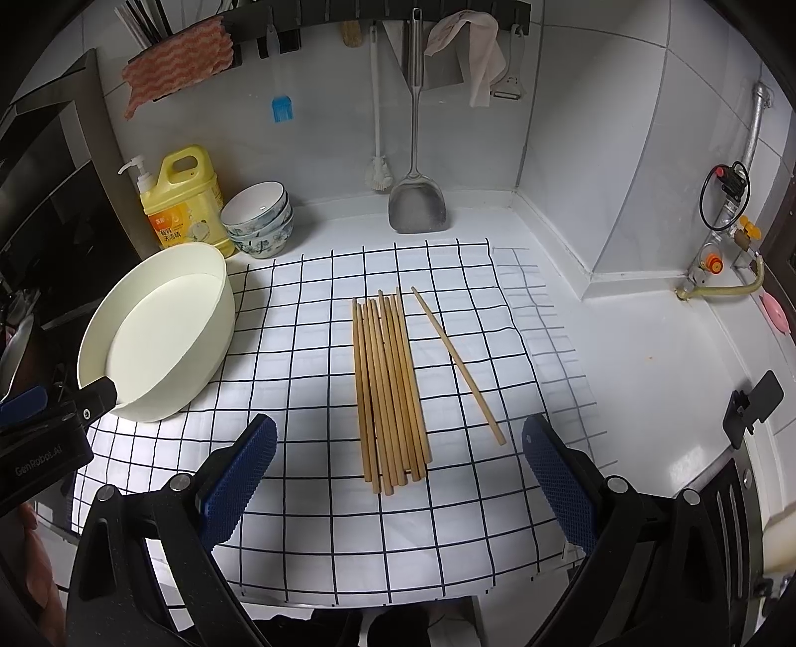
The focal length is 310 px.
Input: If this photo were rotated 90 degrees clockwise, would the detergent jug end up nearer the top or bottom?
Output: Top.
Input: Where would the detergent jug land, top or bottom, once the image is given a quarter-turn clockwise?
Output: Top.
